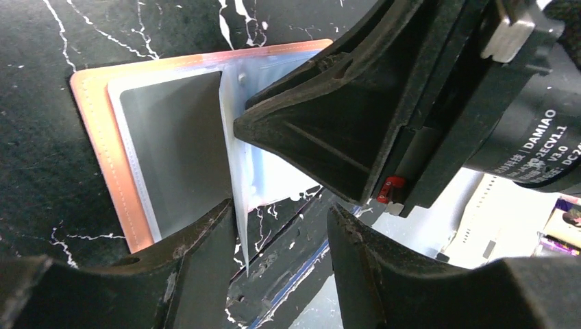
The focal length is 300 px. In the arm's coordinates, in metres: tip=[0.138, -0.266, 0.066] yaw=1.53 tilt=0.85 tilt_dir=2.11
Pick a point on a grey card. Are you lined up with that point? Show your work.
Grey card: at (178, 144)
Where the gripper would land if it went straight down: (238, 178)
Offset right in the image: about -0.025 m
Offset up in the image: about 0.023 m
Image right, in the arm's axes = (cos(yaw), sin(yaw)) = (cos(1.53), sin(1.53)) = (0.041, 0.999)
Image up, in the arm's axes = (-sin(yaw), cos(yaw)) = (-0.999, 0.041)
Move = offset right * image right + offset up * image up = -0.025 * (0.041, 0.999) + 0.023 * (-0.999, 0.041) = (-0.024, -0.024) m
New position = tip + move = (0.138, -0.266) + (-0.024, -0.024) = (0.114, -0.290) m
Distance to move = sqrt((-0.024)^2 + (-0.024)^2) = 0.034 m
Lined up (within 0.02 m)? 0.034 >= 0.02, so no
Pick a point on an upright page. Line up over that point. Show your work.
Upright page: at (236, 172)
Where the gripper would land if it went straight down: (238, 178)
Offset right in the image: about -0.003 m
Offset up in the image: about 0.006 m
Image right, in the arm's axes = (cos(yaw), sin(yaw)) = (cos(1.53), sin(1.53)) = (0.041, 0.999)
Image up, in the arm's axes = (-sin(yaw), cos(yaw)) = (-0.999, 0.041)
Move = offset right * image right + offset up * image up = -0.003 * (0.041, 0.999) + 0.006 * (-0.999, 0.041) = (-0.006, -0.003) m
New position = tip + move = (0.138, -0.266) + (-0.006, -0.003) = (0.132, -0.269) m
Distance to move = sqrt((-0.006)^2 + (-0.003)^2) = 0.007 m
Lined up already (within 0.02 m)? 0.007 < 0.02, so yes
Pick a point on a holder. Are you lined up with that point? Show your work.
Holder: at (103, 144)
Where the gripper would land if it went straight down: (238, 178)
Offset right in the image: about -0.060 m
Offset up in the image: about 0.034 m
Image right, in the arm's axes = (cos(yaw), sin(yaw)) = (cos(1.53), sin(1.53)) = (0.041, 0.999)
Image up, in the arm's axes = (-sin(yaw), cos(yaw)) = (-0.999, 0.041)
Move = offset right * image right + offset up * image up = -0.060 * (0.041, 0.999) + 0.034 * (-0.999, 0.041) = (-0.036, -0.059) m
New position = tip + move = (0.138, -0.266) + (-0.036, -0.059) = (0.102, -0.325) m
Distance to move = sqrt((-0.036)^2 + (-0.059)^2) = 0.069 m
Lined up (within 0.02 m)? 0.069 >= 0.02, so no
